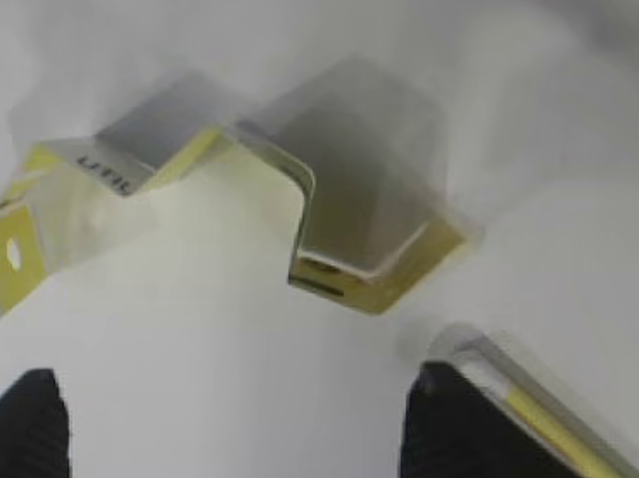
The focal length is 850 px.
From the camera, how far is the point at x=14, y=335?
22.3 centimetres.
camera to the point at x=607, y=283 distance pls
20.9 centimetres.
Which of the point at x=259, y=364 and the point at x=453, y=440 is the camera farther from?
The point at x=259, y=364.
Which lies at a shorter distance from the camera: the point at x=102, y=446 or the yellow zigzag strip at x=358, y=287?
The yellow zigzag strip at x=358, y=287.
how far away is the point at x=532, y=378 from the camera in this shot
21.4 centimetres.
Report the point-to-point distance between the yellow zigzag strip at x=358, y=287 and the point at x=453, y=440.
9.8 centimetres.
